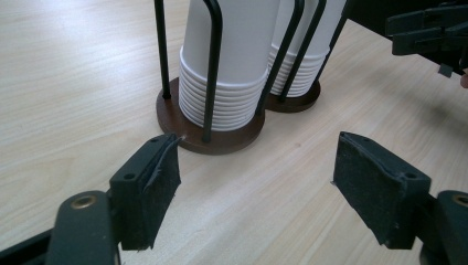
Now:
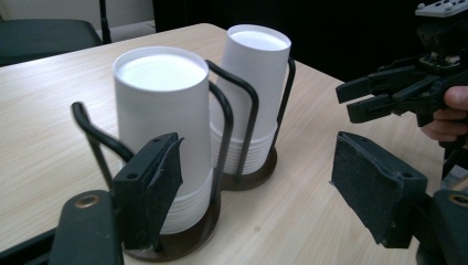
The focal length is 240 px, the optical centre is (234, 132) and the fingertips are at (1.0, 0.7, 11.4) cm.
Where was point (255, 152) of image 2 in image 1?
[305, 72]
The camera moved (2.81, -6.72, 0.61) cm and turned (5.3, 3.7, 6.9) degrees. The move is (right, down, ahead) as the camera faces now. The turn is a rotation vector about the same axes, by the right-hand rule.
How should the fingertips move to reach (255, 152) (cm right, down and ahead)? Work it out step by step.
Same point in image 1: (305, 72)
Lens distortion: small
Corrected for the turn = (305, 72) rotated by (-5.3, -3.7, -6.9) degrees = (281, 89)
Disparity in y = 89 - 152 = -63 px
Pixels from centre = 89 - 132 = -43 px
Depth = (focal length * move down - pixels from centre * move ahead) / disparity = (240 * (-6.72) - (-43) * 0.61) / (-63) = (-1612.8 - (-26.23)) / (-63) = -1586.57 / (-63) = 25.2 cm
Right of the camera = (x - centre x) * depth / focal length = (255 - 234) * 25.2 / 240 = 2.2 cm
Down from the camera = (y - centre y) * depth / focal length = (152 - 132) * 25.2 / 240 = 2.1 cm
Offset = (right, down, depth) - fingertips = (2.2, 2.1, 25.2) - (1.0, 0.7, 11.4) = (1.2, 1.4, 13.8) cm
Is that point where the fingertips would close? no
